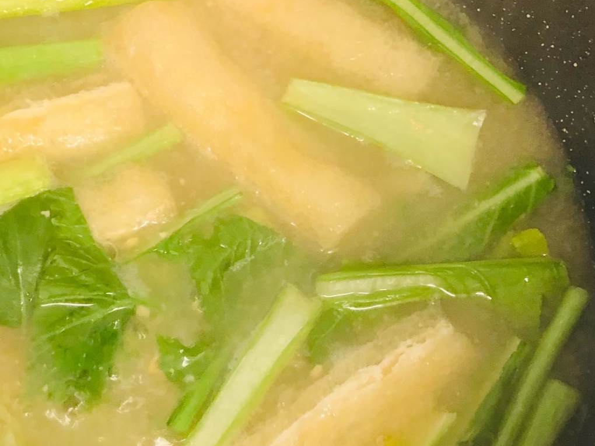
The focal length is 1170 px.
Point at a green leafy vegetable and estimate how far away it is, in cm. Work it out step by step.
Position in the image: (450, 281)
Edges: (317, 286), (567, 281)
Apparent span = √((567 - 317)² + (286 - 281)²) = 250 px
Real span ≈ 4.6 cm
Depth = focal length · real span / apparent span = 1170 · 4.6 / 250 = 21.5 cm
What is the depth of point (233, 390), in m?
0.208
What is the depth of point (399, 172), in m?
0.223
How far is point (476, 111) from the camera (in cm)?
22.1
